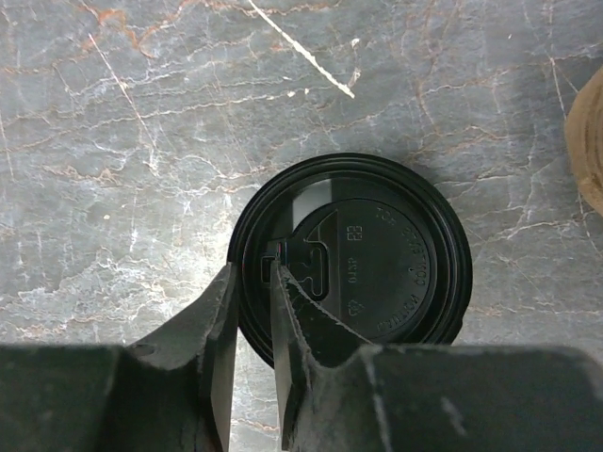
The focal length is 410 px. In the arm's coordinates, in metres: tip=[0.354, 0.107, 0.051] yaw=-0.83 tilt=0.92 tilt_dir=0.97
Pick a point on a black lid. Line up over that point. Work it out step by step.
Black lid: pixel (361, 223)
Going straight down, the gripper lands at: (261, 270)
Offset right in the image ≈ 0.037 m
Offset up in the image ≈ 0.018 m
Image right, in the arm's axes = (cos(yaw), sin(yaw)) = (cos(-0.83), sin(-0.83)) = (0.675, -0.738)
Image up, in the arm's axes = (-sin(yaw), cos(yaw)) = (0.738, 0.675)
Move = offset right × image right + offset up × image up = 0.037 × (0.675, -0.738) + 0.018 × (0.738, 0.675) = (0.038, -0.015) m
Target = tip + move = (0.354, 0.107) + (0.038, -0.015) = (0.392, 0.092) m
Distance to move = √(0.038² + (-0.015)²) = 0.041 m
Lined up before the move (within 0.02 m)? 0.041 ≥ 0.02, so no
